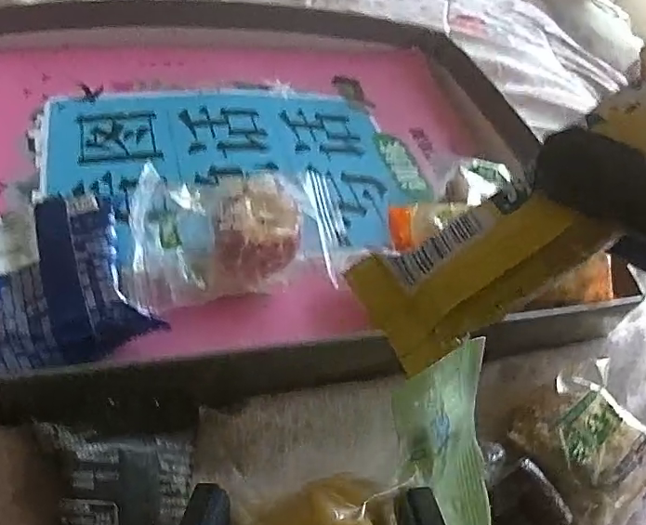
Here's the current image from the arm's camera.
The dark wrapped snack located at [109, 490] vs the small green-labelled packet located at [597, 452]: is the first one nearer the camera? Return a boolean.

true

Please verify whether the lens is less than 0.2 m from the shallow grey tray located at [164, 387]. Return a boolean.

true

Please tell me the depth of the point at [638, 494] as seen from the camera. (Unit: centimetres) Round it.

18 cm

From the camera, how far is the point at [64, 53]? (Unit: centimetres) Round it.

28 cm

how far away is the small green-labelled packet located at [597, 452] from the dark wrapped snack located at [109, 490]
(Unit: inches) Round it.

6 in

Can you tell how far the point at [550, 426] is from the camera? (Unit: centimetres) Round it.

19 cm

